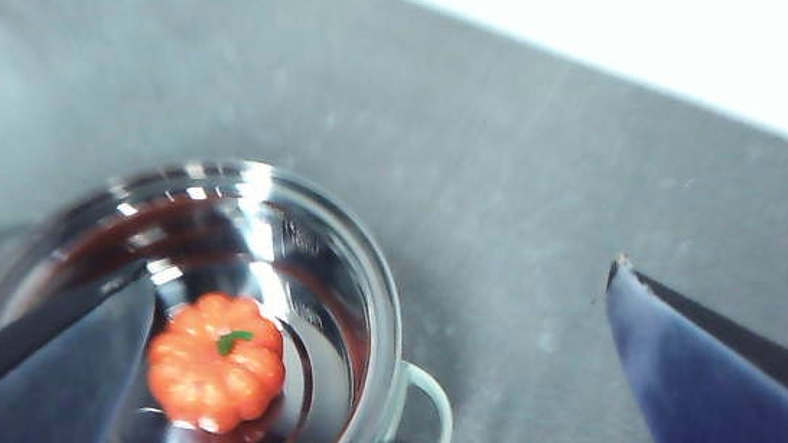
the pot at (269,283) left/right from fingers: left by 8.1 centimeters
pre-approach gripper alignment for the pumpkin at (214,362): left by 9.5 centimeters, down by 17.3 centimeters
Camera frame vertical offset sign from the gripper axis for the pot at (269,283): down
the pot at (269,283) distance along gripper axis: 28.7 centimeters
the pumpkin at (214,362) depth (from camera): 37.1 centimeters
